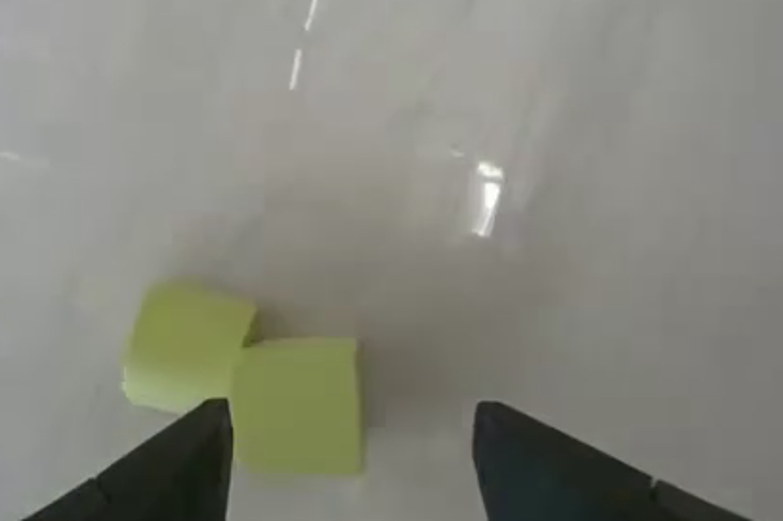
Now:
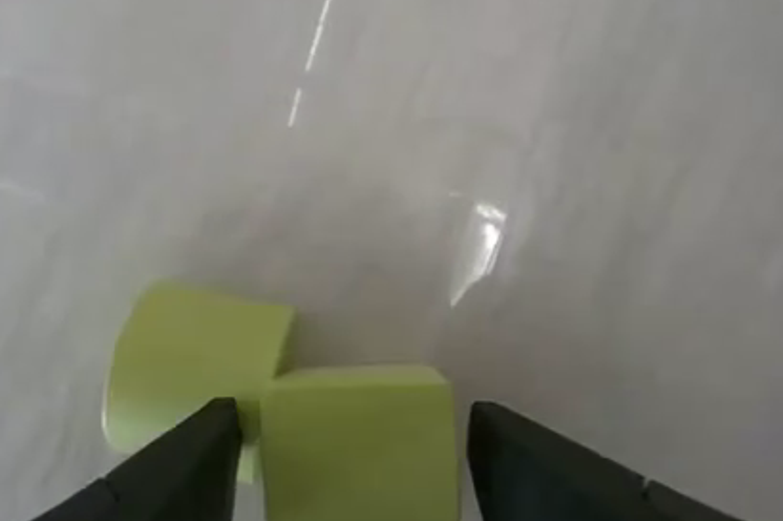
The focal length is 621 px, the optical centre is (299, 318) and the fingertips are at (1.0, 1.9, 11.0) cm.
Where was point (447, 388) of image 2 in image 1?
[359, 352]
